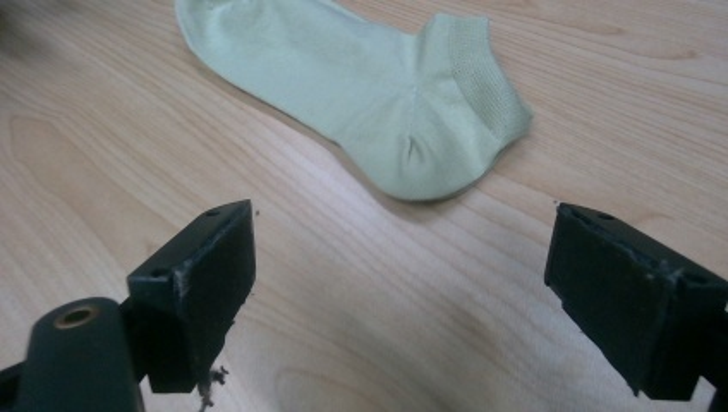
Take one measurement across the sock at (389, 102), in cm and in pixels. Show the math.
Actual span ≈ 14.2 cm
Edges: (235, 84), (530, 119)
Span in the image = √((530 − 235)² + (119 − 84)²) = 297 px
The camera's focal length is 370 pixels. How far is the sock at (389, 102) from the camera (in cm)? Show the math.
Distance = focal length × actual span / span in the image = 370 × 14.2 / 297 = 17.7 cm
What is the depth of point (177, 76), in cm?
20.3
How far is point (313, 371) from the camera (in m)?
0.122
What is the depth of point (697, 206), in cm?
14.0
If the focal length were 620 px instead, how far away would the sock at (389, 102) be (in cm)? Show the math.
Distance = focal length × actual span / span in the image = 620 × 14.2 / 297 = 29.6 cm
